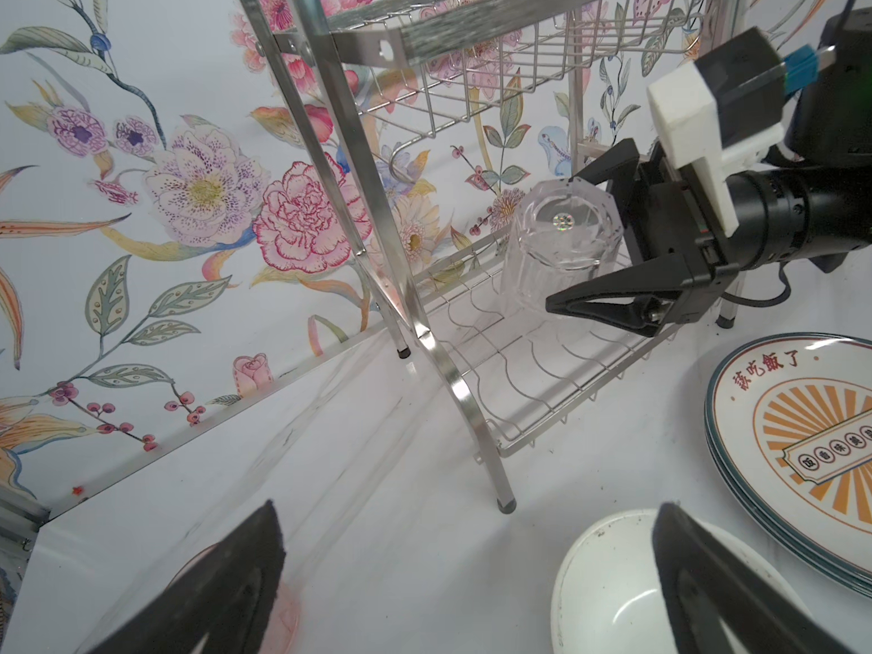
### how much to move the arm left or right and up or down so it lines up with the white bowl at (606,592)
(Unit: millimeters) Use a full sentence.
To point right at the white bowl, I need to shift 84 millimeters right and 152 millimeters down.

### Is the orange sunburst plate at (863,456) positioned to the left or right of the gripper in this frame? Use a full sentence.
Relative to the gripper, the orange sunburst plate is on the right.

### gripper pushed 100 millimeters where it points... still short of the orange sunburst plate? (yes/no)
yes

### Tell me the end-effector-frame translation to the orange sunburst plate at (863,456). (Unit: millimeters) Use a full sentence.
The TCP reaches the orange sunburst plate at (863,456) after a tool-frame translation of 303 millimeters right, 134 millimeters down and 146 millimeters forward.

